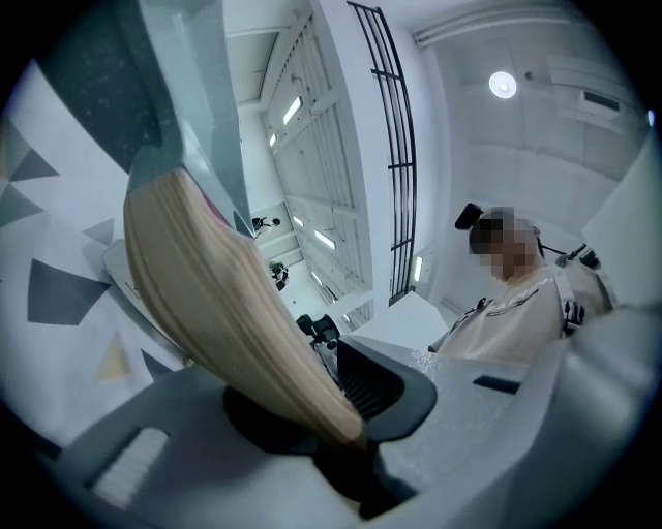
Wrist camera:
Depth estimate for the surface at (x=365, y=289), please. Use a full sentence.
As far as I can tell, the surface at (x=365, y=289) is 305 centimetres from the camera.
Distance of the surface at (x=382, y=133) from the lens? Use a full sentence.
The photo places the surface at (x=382, y=133) at a depth of 168 centimetres.
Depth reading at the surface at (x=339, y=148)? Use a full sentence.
Seen from the camera, the surface at (x=339, y=148) lies at a depth of 228 centimetres.
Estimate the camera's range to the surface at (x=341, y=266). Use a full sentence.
The z-distance from the camera to the surface at (x=341, y=266) is 454 centimetres.
